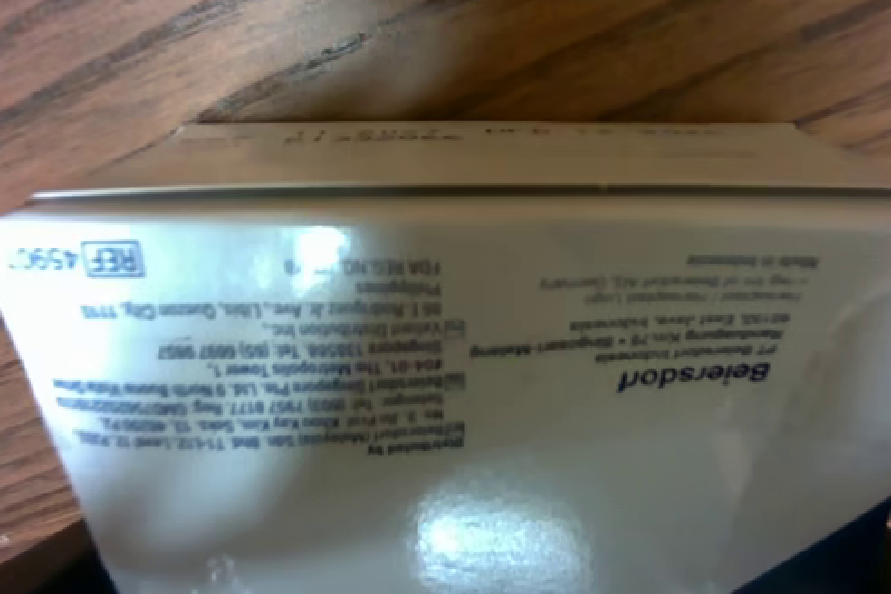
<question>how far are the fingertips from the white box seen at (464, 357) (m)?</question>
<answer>0.054</answer>
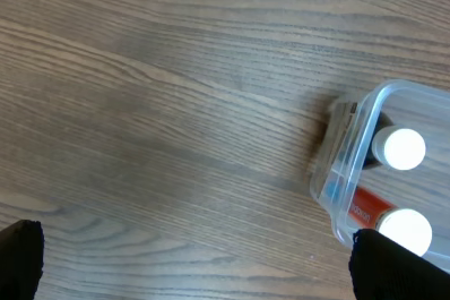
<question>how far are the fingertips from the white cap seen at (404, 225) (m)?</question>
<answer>0.197</answer>
